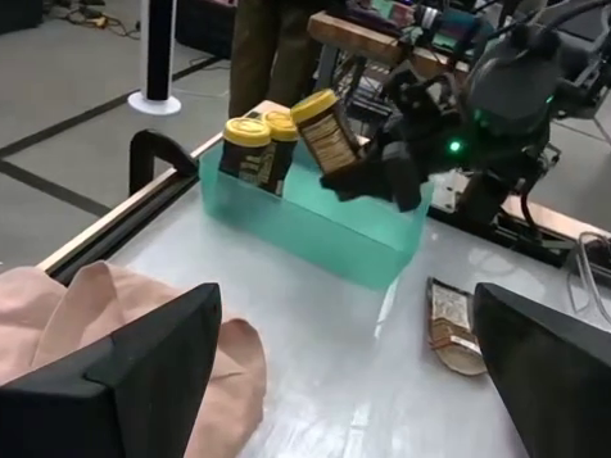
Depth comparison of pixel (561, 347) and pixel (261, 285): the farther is pixel (261, 285).
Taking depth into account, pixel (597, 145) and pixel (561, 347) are 4.91 meters apart.
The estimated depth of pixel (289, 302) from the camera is 0.42 meters.
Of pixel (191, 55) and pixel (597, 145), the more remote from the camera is pixel (597, 145).
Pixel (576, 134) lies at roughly 4.14 meters from the camera.
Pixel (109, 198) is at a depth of 1.78 meters.
